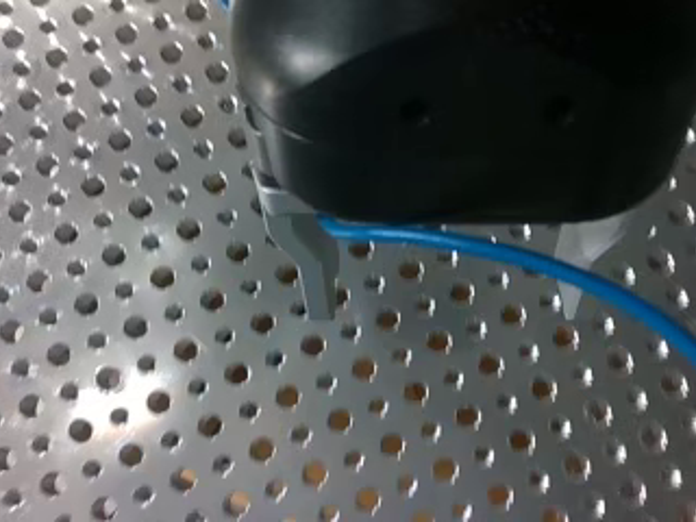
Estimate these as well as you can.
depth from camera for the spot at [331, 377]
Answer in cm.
approximately 23.5 cm
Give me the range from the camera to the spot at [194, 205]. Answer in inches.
approximately 9.8 in
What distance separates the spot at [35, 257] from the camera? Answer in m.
approximately 0.251 m
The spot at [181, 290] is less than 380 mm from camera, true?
yep
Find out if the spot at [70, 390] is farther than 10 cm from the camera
yep
